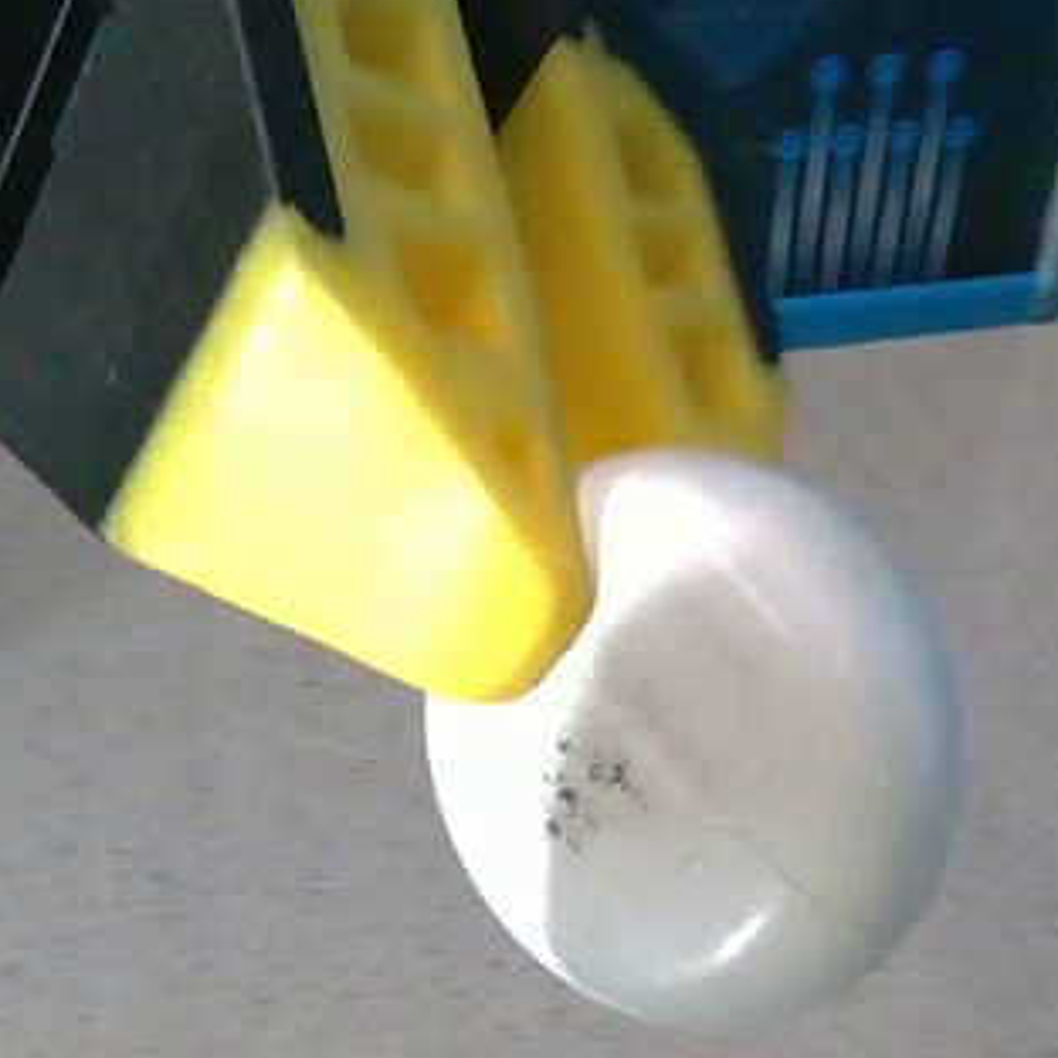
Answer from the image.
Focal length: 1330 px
(1) I'm wondering whether the case located at (703, 737) is less wide than 2 cm.
Solution: no
